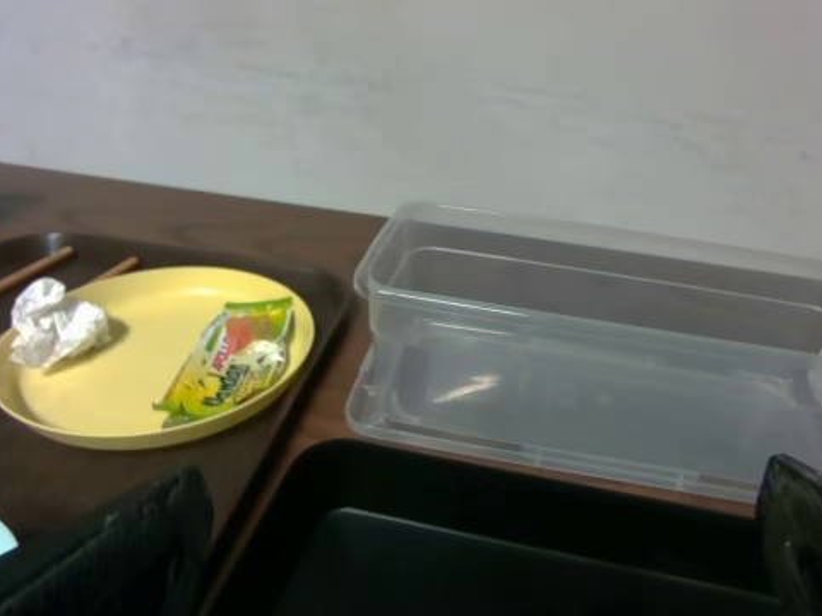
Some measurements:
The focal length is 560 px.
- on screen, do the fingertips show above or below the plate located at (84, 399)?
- below
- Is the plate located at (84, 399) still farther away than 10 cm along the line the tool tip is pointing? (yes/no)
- yes
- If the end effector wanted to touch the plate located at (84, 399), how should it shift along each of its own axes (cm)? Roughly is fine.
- left 23 cm, then down 11 cm, then forward 20 cm
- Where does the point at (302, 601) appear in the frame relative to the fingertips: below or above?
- below
